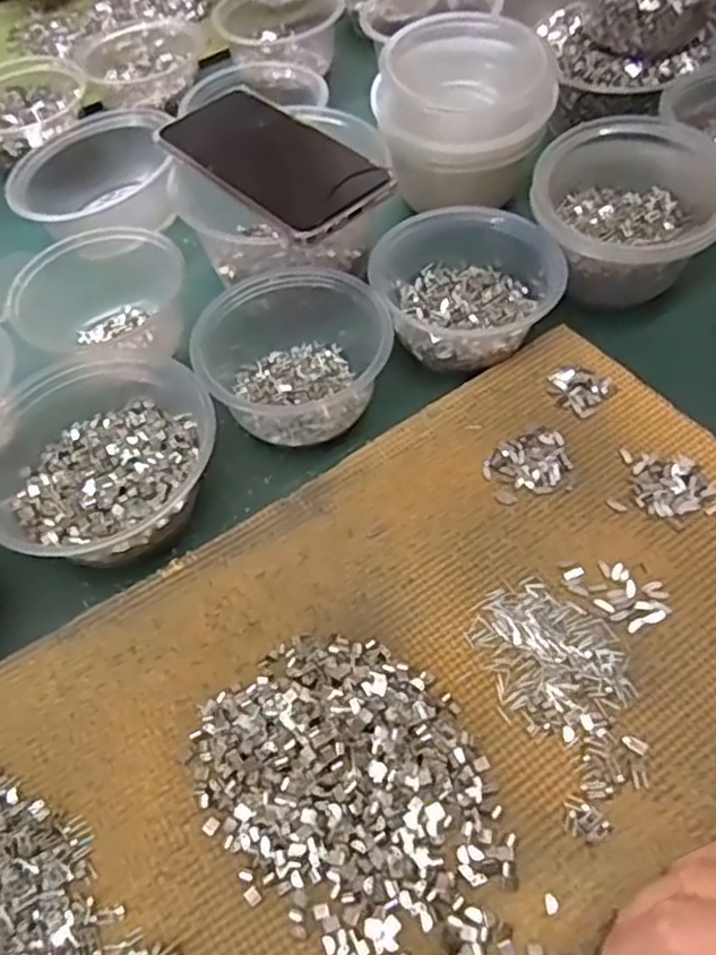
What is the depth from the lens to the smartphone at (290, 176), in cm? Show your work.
Edge pixels: (185, 113), (357, 215)
Physical size parallel to the image plane ≈ 12.8 cm
Apparent size = √((357 - 185)² + (215 - 113)²) = 200 px
Focal length ≈ 750 px
Distance = focal length × physical size / apparent size = 750 × 12.8 / 200 = 48.0 cm
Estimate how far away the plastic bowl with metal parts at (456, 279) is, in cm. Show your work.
Edge pixels: (367, 278), (568, 278)
Physical size parallel to the image plane ≈ 12.8 cm
Apparent size = 568 - 367 = 201 px
Distance = focal length × physical size / apparent size = 750 × 12.8 / 201 = 47.8 cm
